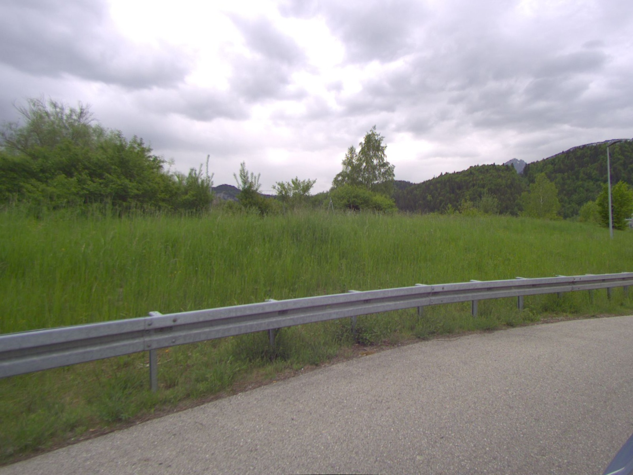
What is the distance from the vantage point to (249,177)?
54.1 feet

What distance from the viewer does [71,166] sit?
39.9ft

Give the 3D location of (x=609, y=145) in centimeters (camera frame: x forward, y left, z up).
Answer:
(2296, -1781, 541)

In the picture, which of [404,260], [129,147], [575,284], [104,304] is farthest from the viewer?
[129,147]

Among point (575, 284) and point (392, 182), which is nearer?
point (575, 284)

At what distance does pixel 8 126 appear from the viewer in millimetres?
12132

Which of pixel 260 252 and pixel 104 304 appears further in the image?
pixel 260 252

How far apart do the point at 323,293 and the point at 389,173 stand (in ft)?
123

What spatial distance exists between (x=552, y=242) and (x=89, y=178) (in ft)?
57.5

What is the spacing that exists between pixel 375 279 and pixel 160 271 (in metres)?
4.34

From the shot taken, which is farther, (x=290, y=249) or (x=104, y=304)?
(x=290, y=249)

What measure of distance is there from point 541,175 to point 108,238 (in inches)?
2487

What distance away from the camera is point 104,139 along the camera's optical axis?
14890mm

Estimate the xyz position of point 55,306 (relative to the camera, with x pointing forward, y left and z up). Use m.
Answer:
(5.38, 3.44, -0.87)

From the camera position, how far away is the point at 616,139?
22641 millimetres

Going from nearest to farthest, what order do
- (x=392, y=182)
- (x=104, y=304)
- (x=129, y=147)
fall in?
(x=104, y=304)
(x=129, y=147)
(x=392, y=182)

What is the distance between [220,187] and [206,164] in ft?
4.79

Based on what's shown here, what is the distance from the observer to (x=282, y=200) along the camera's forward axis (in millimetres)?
18113

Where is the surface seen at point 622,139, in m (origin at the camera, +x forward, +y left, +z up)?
(22.48, -18.30, 5.60)

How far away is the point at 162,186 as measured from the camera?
1368 centimetres

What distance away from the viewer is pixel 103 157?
12.2 m

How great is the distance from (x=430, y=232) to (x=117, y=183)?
9868mm

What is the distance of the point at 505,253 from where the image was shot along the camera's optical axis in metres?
11.6
